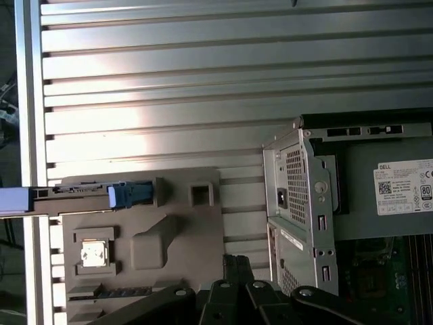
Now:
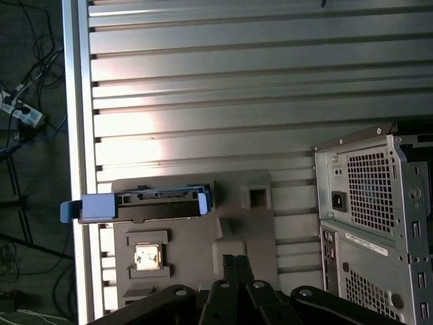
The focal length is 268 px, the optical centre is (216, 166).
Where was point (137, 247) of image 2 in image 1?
[84, 243]
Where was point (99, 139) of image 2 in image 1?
[52, 136]
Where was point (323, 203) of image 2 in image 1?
[271, 200]
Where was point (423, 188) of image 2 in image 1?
[329, 182]
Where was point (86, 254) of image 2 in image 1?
[36, 251]
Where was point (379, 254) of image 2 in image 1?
[298, 249]
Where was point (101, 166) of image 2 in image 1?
[53, 164]
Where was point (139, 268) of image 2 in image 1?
[85, 264]
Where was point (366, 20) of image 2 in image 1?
[317, 19]
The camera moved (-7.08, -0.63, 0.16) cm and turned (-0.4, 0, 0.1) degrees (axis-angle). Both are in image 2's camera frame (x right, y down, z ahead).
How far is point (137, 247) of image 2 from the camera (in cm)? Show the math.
Same point in image 1: (84, 243)
Lens distortion: small
Corrected for the turn = (84, 243) rotated by (0.4, 0, -0.1) degrees = (84, 241)
Disparity in x = 84 - 137 = -53 px
Pixels from centre = 84 - 216 = -132 px
Depth = (focal length * move right - pixels from centre * move ahead) / disparity = (268 * (-7.08) - (-132) * 0.16) / (-53) = (-1897.44 - (-21.12)) / (-53) = -1876.32 / (-53) = 35.4 cm
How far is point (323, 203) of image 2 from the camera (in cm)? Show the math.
Same point in image 1: (271, 200)
Lens distortion: small
Corrected for the turn = (271, 200) rotated by (0.4, 0, -0.1) degrees = (271, 198)
Disparity in x = 271 - 323 = -52 px
Pixels from centre = 271 - 216 = 55 px
Depth = (focal length * move right - pixels from centre * move ahead) / disparity = (268 * (-7.08) - 55 * 0.16) / (-52) = (-1897.44 - 8.8) / (-52) = -1906.24 / (-52) = 36.7 cm
